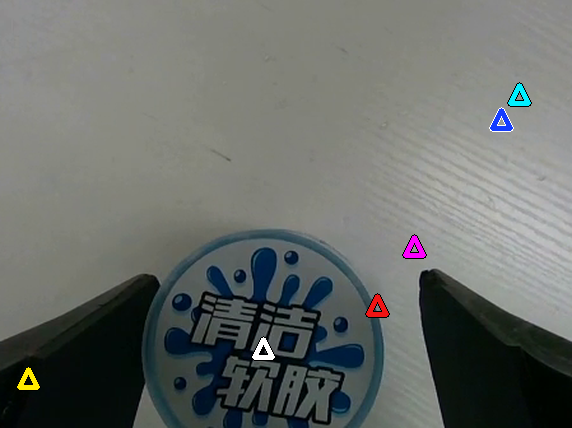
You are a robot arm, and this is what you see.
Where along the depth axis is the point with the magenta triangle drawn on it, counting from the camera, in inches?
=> 8.0 inches
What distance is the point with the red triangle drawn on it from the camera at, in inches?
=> 8.0 inches
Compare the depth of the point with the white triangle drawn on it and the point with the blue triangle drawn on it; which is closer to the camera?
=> the point with the white triangle drawn on it
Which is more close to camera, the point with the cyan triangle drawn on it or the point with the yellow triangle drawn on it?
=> the point with the yellow triangle drawn on it
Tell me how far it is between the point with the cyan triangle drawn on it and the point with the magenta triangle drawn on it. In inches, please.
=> 3.0 inches
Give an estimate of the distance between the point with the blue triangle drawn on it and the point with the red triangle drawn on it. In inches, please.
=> 3.6 inches
